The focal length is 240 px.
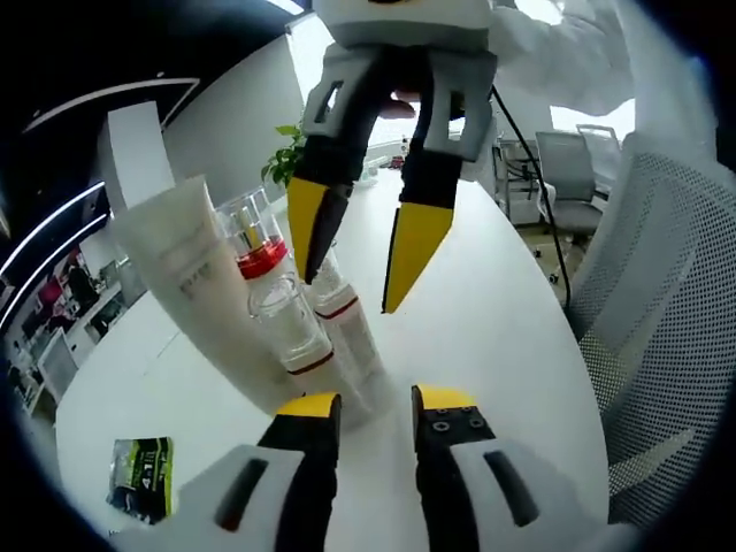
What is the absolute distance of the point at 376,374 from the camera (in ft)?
0.64

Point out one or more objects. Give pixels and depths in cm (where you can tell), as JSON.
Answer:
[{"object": "mesh chair", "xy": [661, 335]}, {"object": "white table", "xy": [506, 311], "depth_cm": 21.5}, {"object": "small green-and-black packet", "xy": [139, 474]}, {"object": "red band", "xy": [263, 259]}, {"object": "white tube", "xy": [184, 276], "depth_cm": 8.5}]

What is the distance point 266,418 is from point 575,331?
29.6 centimetres

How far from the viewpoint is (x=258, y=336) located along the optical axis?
118 millimetres

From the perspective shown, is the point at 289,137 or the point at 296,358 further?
the point at 289,137

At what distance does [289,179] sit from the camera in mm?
851

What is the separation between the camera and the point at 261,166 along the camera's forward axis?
2315 mm

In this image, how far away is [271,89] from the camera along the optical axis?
1834mm

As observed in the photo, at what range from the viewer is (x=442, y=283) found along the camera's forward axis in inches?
11.00

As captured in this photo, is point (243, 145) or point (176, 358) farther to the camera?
point (243, 145)

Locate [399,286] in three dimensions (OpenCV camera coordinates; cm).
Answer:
(1.0, 0.4, 9.6)

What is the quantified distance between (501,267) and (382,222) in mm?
293

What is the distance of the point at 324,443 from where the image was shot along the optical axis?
0.06m

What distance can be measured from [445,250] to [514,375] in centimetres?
22.4

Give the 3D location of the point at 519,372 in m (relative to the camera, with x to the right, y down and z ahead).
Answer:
(0.115, 0.075, 0.156)

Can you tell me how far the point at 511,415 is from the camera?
0.13 metres

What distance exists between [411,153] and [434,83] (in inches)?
1.48
